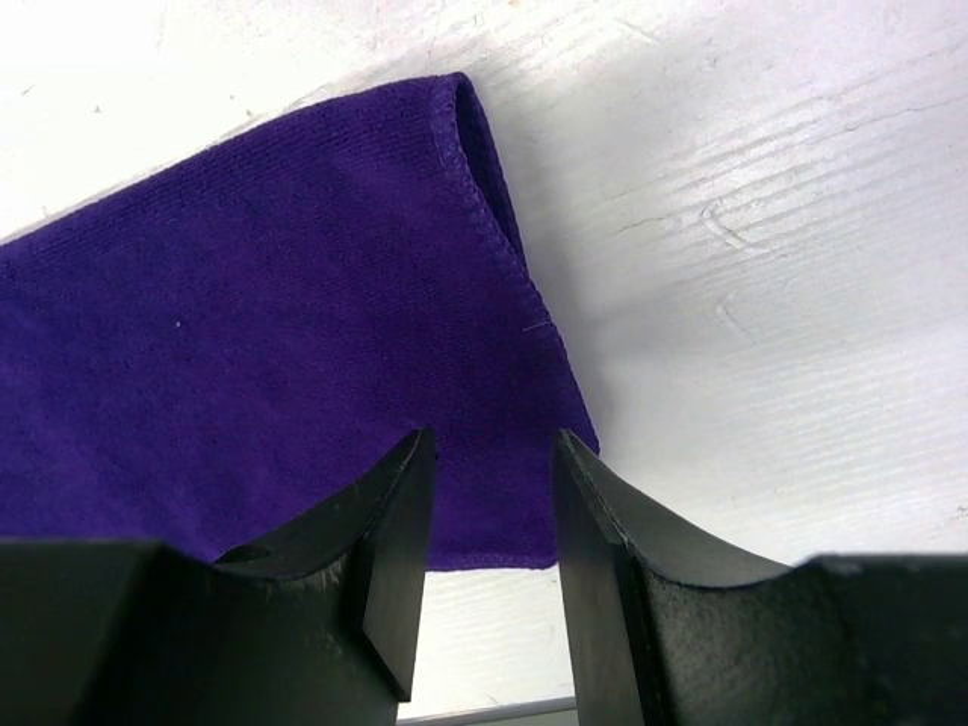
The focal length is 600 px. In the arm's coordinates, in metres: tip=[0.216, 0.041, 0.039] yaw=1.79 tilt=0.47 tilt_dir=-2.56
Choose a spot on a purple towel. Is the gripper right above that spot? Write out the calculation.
Purple towel: pixel (230, 331)
Going straight down, the gripper lands at: (505, 402)
Error right in the picture ≈ -0.084 m
Error up in the picture ≈ 0.016 m
Picture right, in the arm's axes = (cos(yaw), sin(yaw)) = (cos(1.79), sin(1.79)) = (-0.217, 0.976)
Picture up, in the arm's axes = (-sin(yaw), cos(yaw)) = (-0.976, -0.217)
Move = error right · picture right + error up · picture up = -0.084 · (-0.217, 0.976) + 0.016 · (-0.976, -0.217) = (0.003, -0.085) m
Target = tip + move = (0.216, 0.041) + (0.003, -0.085) = (0.219, -0.044) m
Length of the move = √(0.003² + (-0.085)²) = 0.085 m
Lined up (within 0.02 m)? 0.085 ≥ 0.02, so no
